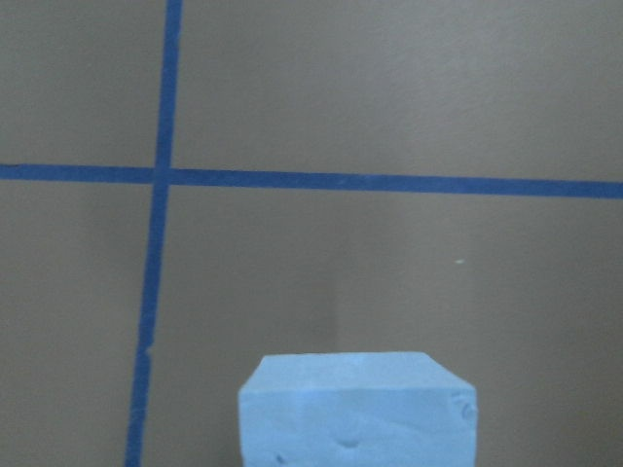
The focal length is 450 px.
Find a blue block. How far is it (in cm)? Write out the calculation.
Location: (390, 409)
Edge pixels: (239, 409), (476, 409)
Size in pixels = 476 − 239 = 237 px
Real size ≈ 6.9 cm
Distance = focal length × real size / size in pixels = 450 × 6.9 / 237 = 13.1 cm
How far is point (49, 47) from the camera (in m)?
0.272
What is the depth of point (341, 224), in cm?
25.5
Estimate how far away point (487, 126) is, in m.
0.257
